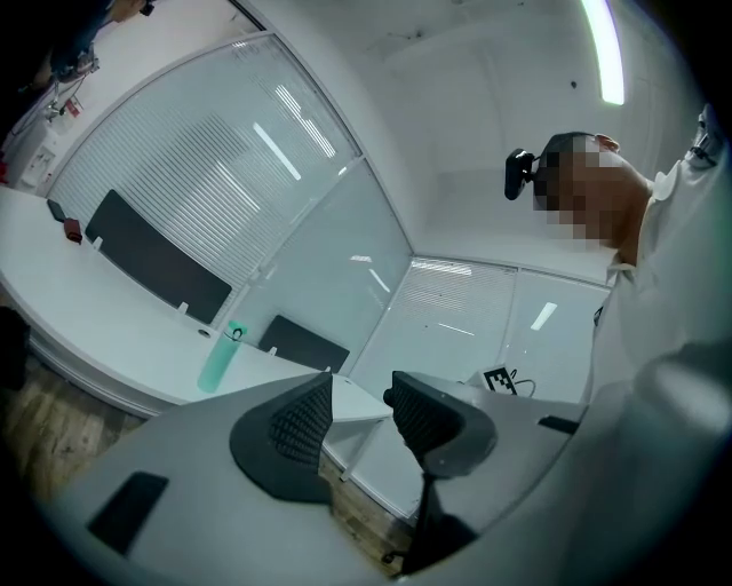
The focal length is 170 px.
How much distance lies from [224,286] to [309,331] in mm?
629

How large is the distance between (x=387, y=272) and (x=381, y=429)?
1.44 meters

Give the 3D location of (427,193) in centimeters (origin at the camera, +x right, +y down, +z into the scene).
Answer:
(84.4, -128.9, 208.5)

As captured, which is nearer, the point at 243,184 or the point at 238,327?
the point at 238,327

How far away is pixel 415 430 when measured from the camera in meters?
0.07

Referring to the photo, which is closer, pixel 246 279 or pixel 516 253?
pixel 246 279

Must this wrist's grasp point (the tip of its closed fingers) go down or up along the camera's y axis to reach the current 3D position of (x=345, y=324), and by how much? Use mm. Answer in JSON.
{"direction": "down", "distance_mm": 254}

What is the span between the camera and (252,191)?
770 mm

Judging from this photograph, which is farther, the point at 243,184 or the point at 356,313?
the point at 356,313

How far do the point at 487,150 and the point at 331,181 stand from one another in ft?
7.26

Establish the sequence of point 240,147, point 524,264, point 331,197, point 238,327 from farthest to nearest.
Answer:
point 524,264 → point 331,197 → point 240,147 → point 238,327

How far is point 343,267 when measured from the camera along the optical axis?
134.9 centimetres

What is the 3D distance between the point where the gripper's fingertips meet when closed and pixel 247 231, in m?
1.02

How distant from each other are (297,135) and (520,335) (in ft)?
7.12

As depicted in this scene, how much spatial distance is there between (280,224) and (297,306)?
535mm

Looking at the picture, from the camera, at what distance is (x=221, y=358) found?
0.38m

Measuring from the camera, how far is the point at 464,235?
1.85m

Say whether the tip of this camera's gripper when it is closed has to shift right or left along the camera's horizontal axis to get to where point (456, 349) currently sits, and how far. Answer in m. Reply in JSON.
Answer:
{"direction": "right", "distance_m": 0.760}

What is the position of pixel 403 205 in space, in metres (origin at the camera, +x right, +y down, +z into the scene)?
(0.414, -0.903, 1.726)

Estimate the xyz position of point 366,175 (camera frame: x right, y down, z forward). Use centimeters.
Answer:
(1.7, -97.0, 131.7)

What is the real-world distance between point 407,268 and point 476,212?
1.23 metres

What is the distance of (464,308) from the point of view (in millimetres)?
1443

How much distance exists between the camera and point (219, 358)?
374mm

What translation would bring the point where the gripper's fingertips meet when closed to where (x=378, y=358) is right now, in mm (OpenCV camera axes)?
(123, 626, 1505)

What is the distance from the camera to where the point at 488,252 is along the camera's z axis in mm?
1587

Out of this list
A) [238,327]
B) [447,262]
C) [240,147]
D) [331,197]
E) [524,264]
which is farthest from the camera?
[447,262]

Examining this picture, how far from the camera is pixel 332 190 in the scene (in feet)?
3.71
